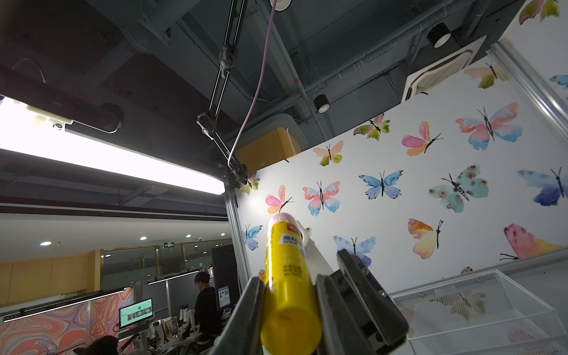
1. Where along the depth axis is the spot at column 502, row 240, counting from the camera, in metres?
Roughly 0.55 metres from the viewpoint.
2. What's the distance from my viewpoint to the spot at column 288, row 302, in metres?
Roughly 0.07 metres from the viewpoint.
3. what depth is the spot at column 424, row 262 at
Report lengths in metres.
0.60 metres, roughly.
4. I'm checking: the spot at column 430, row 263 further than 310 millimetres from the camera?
yes
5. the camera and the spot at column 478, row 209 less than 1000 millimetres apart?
yes
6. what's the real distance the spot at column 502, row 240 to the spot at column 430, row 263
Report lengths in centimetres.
Around 19 centimetres.
